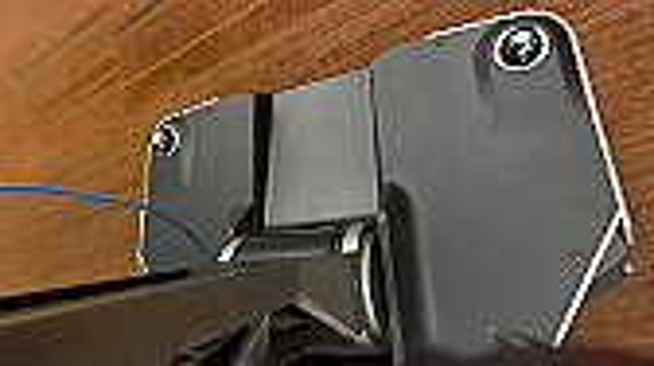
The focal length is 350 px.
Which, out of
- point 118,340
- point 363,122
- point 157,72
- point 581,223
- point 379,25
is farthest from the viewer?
point 157,72

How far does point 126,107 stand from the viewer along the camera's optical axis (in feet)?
3.354

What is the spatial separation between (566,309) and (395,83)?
0.304m

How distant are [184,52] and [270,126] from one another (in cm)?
54.1

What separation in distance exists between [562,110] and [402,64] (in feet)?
0.608

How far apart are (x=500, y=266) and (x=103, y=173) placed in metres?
1.082

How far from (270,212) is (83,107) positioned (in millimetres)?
936

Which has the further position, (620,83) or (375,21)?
(375,21)

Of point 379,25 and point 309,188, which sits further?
point 379,25

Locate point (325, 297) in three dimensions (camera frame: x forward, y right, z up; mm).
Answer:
(283, -1, -93)

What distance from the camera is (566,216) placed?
346 mm

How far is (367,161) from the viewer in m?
0.470

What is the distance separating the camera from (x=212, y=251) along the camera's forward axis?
520 millimetres

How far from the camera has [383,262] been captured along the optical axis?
376mm

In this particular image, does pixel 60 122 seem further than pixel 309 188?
Yes

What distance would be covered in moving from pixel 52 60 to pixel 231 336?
142.5 cm

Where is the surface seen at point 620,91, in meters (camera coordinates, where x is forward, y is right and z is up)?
(0.562, 0.471, 0.147)

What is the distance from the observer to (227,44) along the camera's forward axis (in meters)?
0.884

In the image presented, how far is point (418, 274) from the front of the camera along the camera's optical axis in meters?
0.379

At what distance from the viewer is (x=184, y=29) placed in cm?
94.8

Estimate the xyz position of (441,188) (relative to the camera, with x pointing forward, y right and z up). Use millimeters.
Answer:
(394, 129, -7)

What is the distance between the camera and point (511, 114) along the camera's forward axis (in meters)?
0.383

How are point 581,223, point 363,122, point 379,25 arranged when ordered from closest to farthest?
point 581,223 < point 363,122 < point 379,25
